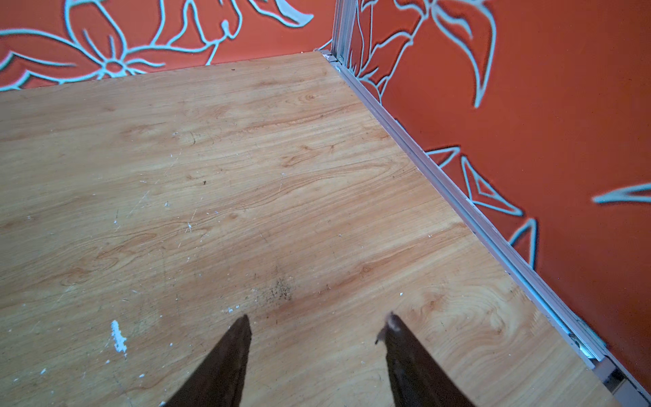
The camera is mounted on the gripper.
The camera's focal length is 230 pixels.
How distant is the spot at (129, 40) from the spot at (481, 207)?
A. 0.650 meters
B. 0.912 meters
A.
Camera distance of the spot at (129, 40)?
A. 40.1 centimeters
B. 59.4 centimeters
A.
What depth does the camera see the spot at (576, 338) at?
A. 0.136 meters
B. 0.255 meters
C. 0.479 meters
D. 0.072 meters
B.
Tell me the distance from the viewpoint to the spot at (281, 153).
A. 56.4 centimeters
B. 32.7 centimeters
B.
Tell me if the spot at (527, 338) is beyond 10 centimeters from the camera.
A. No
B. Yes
B.
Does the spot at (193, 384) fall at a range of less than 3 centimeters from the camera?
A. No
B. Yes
A.
